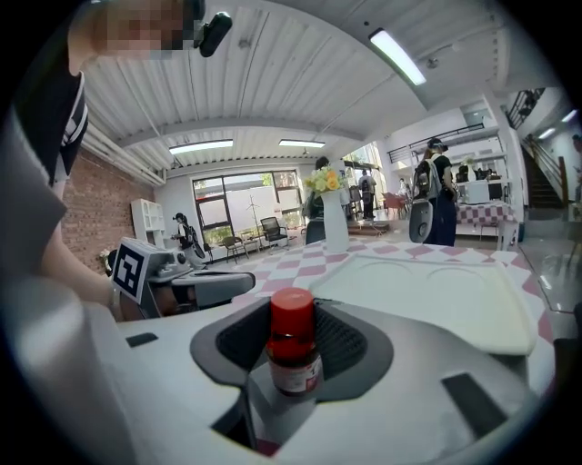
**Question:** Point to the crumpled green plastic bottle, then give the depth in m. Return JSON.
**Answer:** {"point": null, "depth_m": null}

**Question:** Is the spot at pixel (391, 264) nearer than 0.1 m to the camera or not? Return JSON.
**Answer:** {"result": false}

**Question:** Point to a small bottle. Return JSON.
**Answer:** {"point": [294, 351]}

